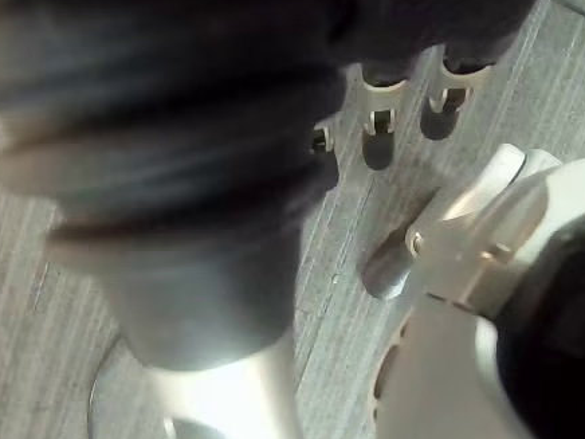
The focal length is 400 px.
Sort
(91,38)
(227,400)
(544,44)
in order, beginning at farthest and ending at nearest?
(544,44)
(227,400)
(91,38)

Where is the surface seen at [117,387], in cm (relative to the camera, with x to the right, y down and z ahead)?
(-30.0, 28.8, 68.9)

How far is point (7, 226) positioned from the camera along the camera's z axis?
0.689m

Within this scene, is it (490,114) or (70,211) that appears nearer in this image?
(70,211)

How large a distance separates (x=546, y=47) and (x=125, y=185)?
735 millimetres

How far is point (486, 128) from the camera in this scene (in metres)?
0.621

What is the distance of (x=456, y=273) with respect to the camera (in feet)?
0.306

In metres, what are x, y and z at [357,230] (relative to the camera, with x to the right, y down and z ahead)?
(0.103, 0.018, 0.639)

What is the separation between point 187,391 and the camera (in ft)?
0.212

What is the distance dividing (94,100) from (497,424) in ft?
0.225

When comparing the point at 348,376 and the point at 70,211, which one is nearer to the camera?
the point at 70,211

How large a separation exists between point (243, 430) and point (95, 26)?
0.067 metres

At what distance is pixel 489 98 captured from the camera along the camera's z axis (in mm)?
619

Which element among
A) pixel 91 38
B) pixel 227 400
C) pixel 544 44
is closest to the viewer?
pixel 91 38

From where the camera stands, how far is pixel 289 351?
0.077 metres

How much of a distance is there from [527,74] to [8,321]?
946 millimetres

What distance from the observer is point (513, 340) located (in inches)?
3.83

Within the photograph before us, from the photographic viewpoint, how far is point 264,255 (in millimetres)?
58

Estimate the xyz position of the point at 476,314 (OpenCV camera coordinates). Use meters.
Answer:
(0.038, 0.020, 0.082)

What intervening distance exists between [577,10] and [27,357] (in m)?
1.055

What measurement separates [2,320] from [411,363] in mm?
833

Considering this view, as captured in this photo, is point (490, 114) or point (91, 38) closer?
point (91, 38)

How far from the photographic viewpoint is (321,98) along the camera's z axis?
0.188 ft
